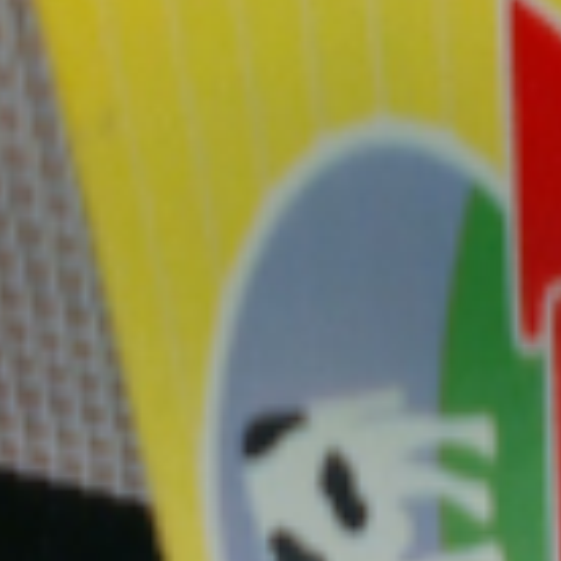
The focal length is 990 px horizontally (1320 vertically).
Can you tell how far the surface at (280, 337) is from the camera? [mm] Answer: ~49 mm
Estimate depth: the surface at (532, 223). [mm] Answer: ~46 mm
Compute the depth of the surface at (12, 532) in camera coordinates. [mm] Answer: ~82 mm
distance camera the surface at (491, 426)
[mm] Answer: ~51 mm
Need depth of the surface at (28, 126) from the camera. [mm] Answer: ~70 mm
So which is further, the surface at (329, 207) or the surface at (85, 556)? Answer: The surface at (85, 556)
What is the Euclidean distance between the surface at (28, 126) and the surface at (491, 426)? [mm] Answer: ~36 mm
